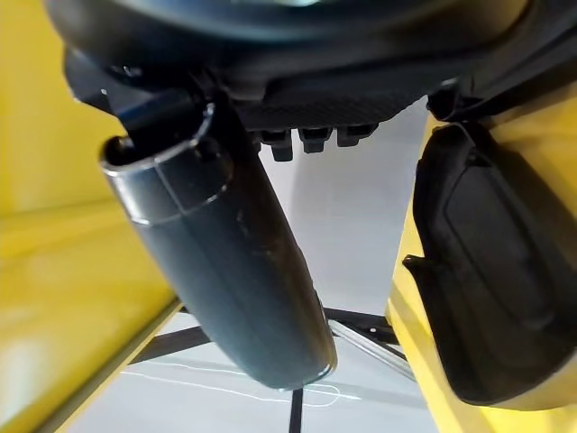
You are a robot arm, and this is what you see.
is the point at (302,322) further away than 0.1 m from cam nope
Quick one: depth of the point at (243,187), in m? Maybe 0.053 m.
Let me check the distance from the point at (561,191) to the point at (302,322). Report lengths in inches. Somewhere around 8.7 in.
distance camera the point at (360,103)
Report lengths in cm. About 6.0 cm from the camera.
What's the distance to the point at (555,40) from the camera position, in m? Roughly 0.127 m from the viewpoint.
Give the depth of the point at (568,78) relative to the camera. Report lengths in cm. Around 17.3 cm.
